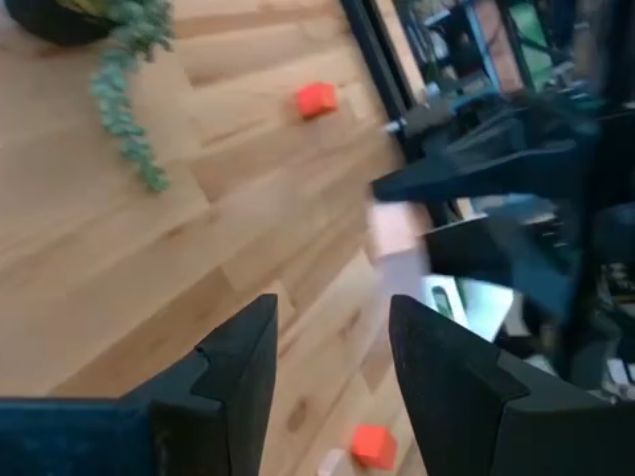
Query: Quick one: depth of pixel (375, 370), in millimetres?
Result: Approx. 474 millimetres.
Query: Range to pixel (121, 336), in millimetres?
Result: Approx. 269 millimetres.
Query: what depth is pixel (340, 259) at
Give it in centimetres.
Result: Approx. 46.8 centimetres.
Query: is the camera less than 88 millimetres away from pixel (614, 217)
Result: No.
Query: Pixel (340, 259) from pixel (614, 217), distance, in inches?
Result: Approx. 12.4 inches.
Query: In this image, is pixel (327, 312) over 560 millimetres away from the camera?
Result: No.
